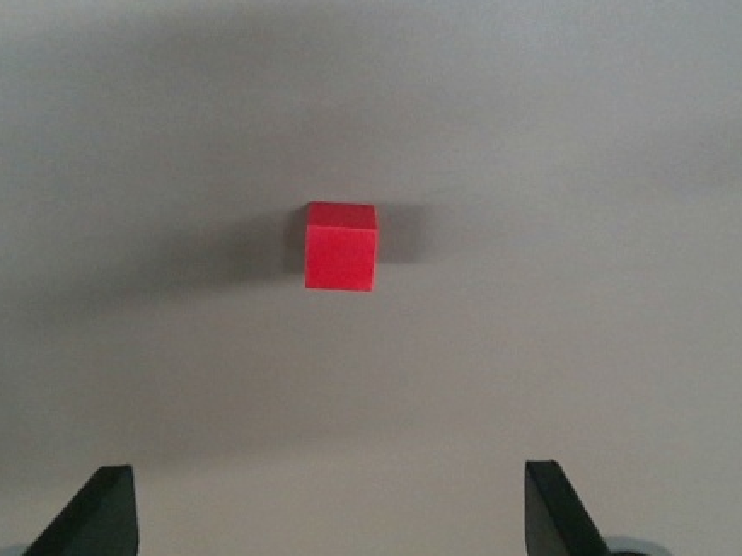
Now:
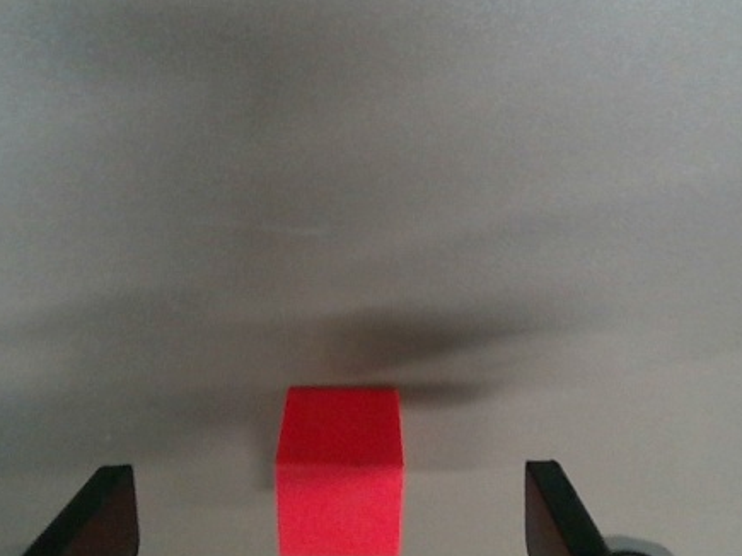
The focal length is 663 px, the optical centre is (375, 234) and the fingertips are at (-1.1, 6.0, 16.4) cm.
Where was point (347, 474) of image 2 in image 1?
[345, 233]
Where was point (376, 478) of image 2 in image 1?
[362, 235]
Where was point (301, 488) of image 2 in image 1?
[319, 240]
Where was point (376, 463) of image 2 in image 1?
[362, 227]
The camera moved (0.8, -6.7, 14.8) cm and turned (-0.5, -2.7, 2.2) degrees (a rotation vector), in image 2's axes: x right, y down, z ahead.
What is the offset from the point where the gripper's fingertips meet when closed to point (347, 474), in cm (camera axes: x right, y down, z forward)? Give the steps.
Match in image 1: (345, 233)
Lens distortion: small
Corrected for the turn = (345, 233) rotated by (0.5, 2.7, -2.2) degrees = (376, 228)
Shift in y = 228 − 474 = -246 px
Pixels from centre = 228 − 234 = -6 px
Depth = (focal length × move down − pixels from centre × move ahead) ÷ shift = (663 × (-6.7) − (-6) × 14.8) ÷ (-246) = (-4442.1 − (-88.8)) ÷ (-246) = -4353.3 ÷ (-246) = 17.7 cm
Right of the camera = (x − centre x) × depth ÷ focal length = (347 − 375) × 17.7 ÷ 663 = -0.7 cm
Down from the camera = (y − centre y) × depth ÷ focal length = (474 − 234) × 17.7 ÷ 663 = 6.4 cm
From the fingertips = (right, down, depth) − fingertips = (-0.7, 6.4, 17.7) − (-1.1, 6.0, 16.4) = (0.4, 0.4, 1.3) cm
Would closing now pinch that exact spot? maybe
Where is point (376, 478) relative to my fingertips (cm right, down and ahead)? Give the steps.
Match in image 1: (362, 235)
Lens distortion: small
Corrected for the turn = (362, 235) rotated by (0.5, 2.7, -2.2) degrees = (393, 229)
Shift in y = 229 − 478 = -249 px
Pixels from centre = 229 − 234 = -5 px
Depth = (focal length × move down − pixels from centre × move ahead) ÷ shift = (663 × (-6.7) − (-5) × 14.8) ÷ (-249) = (-4442.1 − (-74)) ÷ (-249) = -4368.1 ÷ (-249) = 17.5 cm
Right of the camera = (x − centre x) × depth ÷ focal length = (376 − 375) × 17.5 ÷ 663 = 0.0 cm
Down from the camera = (y − centre y) × depth ÷ focal length = (478 − 234) × 17.5 ÷ 663 = 6.4 cm
From the fingertips = (right, down, depth) − fingertips = (0.0, 6.4, 17.5) − (-1.1, 6.0, 16.4) = (1.1, 0.4, 1.1) cm
Would closing now pinch that exact spot? maybe
